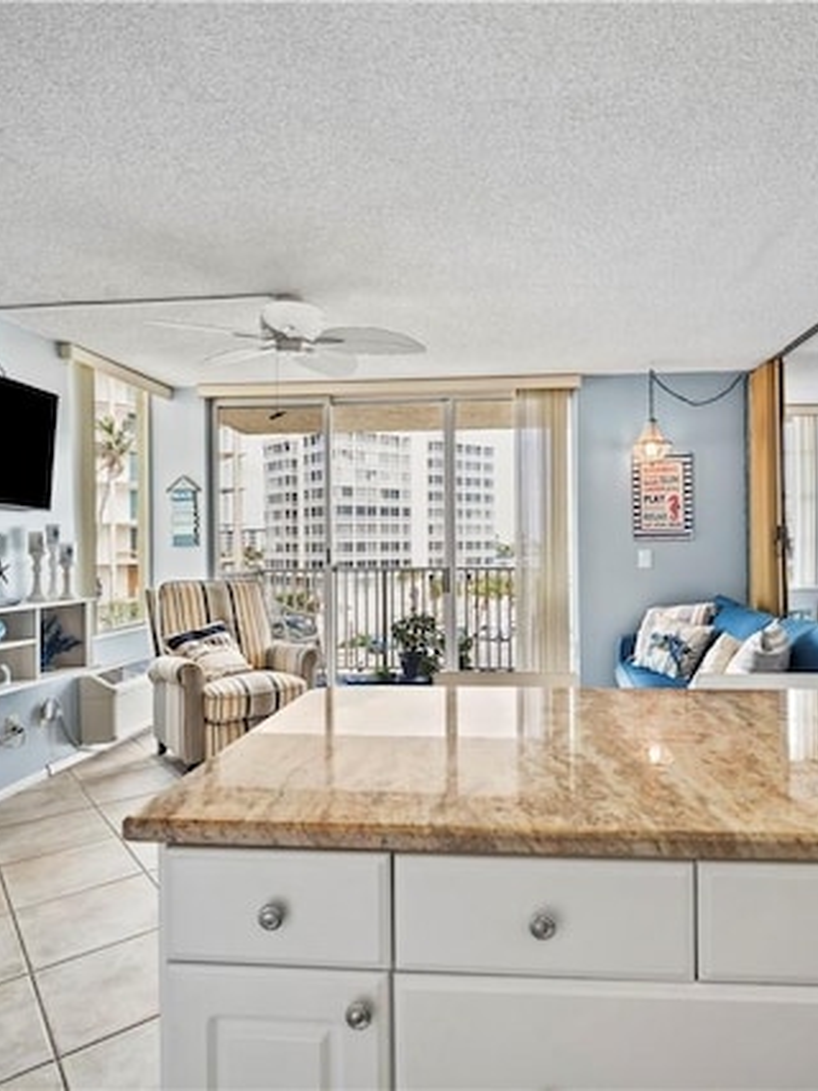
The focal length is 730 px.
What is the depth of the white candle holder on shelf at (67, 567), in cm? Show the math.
Endpoints: (66, 542), (66, 599)
Physical size ≈ 30.6 cm
Size in the image = 599 - 542 = 57 px
Distance from the camera = focal length * physical size / size in the image = 730 * 30.6 / 57 = 391.9 cm
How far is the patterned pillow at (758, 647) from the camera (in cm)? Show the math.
Endpoints: (728, 663), (789, 663)
Physical size ≈ 27.4 cm
Size in the image = 789 - 728 = 61 px
Distance from the camera = focal length * physical size / size in the image = 730 * 27.4 / 61 = 327.9 cm
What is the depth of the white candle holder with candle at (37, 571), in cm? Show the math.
Endpoints: (35, 530), (36, 601)
Physical size ≈ 36.2 cm
Size in the image = sqrt((36 - 35)^2 + (601 - 530)^2) = 71 px
Distance from the camera = focal length * physical size / size in the image = 730 * 36.2 / 71 = 372.2 cm
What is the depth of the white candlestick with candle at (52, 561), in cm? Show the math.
Endpoints: (53, 523), (53, 599)
Physical size ≈ 40.7 cm
Size in the image = 599 - 523 = 76 px
Distance from the camera = focal length * physical size / size in the image = 730 * 40.7 / 76 = 390.9 cm
